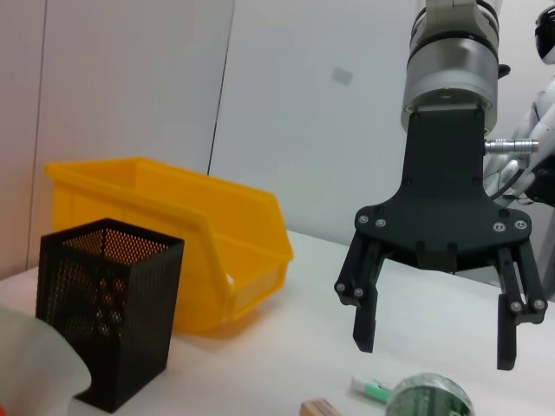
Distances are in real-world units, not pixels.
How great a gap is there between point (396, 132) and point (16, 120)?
21.51 inches

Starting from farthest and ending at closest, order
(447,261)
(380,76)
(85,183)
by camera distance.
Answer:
(380,76)
(85,183)
(447,261)

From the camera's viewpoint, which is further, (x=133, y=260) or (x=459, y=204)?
(x=133, y=260)

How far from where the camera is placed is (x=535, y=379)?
52.8 cm

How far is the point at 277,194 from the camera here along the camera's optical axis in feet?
2.98

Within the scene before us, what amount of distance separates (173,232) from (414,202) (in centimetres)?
23.5

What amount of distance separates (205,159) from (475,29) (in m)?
0.65

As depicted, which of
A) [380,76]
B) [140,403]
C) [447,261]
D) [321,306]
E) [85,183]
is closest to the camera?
[447,261]

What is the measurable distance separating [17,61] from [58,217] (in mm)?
149

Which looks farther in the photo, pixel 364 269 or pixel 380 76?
pixel 380 76

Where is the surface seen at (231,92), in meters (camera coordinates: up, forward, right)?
(0.198, 0.887, -0.068)

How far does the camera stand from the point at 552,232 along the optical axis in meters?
2.12

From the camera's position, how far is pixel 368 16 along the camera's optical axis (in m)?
0.80

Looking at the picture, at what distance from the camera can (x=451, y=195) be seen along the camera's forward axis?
0.29 meters

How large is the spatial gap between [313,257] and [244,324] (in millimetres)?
266

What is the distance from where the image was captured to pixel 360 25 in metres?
0.81

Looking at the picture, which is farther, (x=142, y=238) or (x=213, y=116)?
(x=213, y=116)

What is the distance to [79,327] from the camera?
14.01 inches

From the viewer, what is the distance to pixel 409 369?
49.9cm

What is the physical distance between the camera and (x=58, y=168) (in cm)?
50.0

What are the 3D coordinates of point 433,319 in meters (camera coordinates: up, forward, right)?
(-0.129, 0.627, 0.190)

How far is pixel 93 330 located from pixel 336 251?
51.8 centimetres

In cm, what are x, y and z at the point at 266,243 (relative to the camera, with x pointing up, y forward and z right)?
(-3.5, 56.5, -0.5)
